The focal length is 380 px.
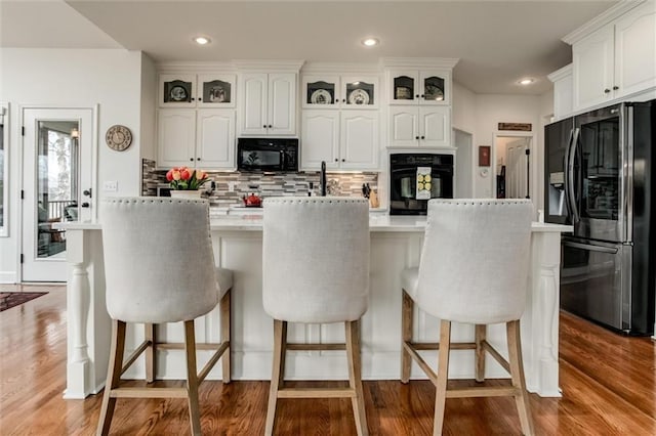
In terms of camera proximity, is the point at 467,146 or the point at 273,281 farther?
the point at 467,146

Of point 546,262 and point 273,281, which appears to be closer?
point 273,281

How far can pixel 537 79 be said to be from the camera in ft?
15.5

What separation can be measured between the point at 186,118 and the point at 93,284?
306 centimetres

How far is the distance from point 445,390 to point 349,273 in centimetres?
60

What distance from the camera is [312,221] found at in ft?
4.73

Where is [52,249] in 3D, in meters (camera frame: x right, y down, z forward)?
(-3.20, 0.36, 4.40)

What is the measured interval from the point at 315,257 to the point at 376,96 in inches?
137

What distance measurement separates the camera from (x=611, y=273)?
9.34 ft

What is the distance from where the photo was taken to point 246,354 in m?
2.04

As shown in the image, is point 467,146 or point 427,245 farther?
point 467,146

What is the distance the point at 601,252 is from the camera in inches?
115

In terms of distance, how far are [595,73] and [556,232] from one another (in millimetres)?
2279

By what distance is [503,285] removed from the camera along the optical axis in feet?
4.90

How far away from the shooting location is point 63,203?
14.3 feet

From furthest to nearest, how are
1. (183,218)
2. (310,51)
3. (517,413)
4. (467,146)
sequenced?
(467,146)
(310,51)
(517,413)
(183,218)

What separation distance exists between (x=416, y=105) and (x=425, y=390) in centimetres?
325

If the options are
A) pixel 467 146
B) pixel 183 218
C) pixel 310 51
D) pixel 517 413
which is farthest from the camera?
pixel 467 146

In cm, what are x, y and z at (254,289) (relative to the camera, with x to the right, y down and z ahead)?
(-39, 38, 203)

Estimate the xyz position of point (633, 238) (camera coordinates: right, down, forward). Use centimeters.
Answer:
(221, 15, 273)

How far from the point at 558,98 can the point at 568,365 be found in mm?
2882

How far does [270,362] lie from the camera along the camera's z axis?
80.7 inches

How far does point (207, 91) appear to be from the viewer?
4500mm
